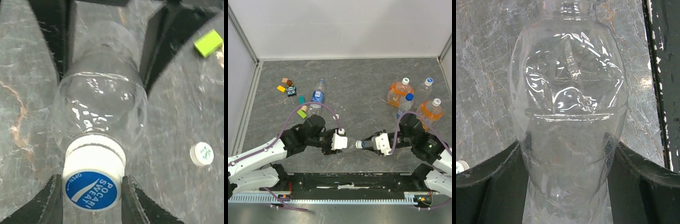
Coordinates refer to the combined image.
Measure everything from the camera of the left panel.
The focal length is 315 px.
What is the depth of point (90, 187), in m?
0.143
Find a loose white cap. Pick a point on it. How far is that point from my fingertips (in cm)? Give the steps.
Where the fingertips would meet: at (93, 179), depth ≈ 15.0 cm
Loose white cap: at (202, 154), depth ≈ 40.8 cm
Ahead = object depth - fingertip depth = 40.8 - 15.0 = 25.8 cm
Right of the fingertips ≈ 13.9 cm
Down from the fingertips ≈ -0.3 cm
Total distance = √(ahead² + right² + down²) = √(25.8² + 13.9² + (-0.3)²) = 29.3 cm
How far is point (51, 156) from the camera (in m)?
0.348
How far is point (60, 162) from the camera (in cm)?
34.9
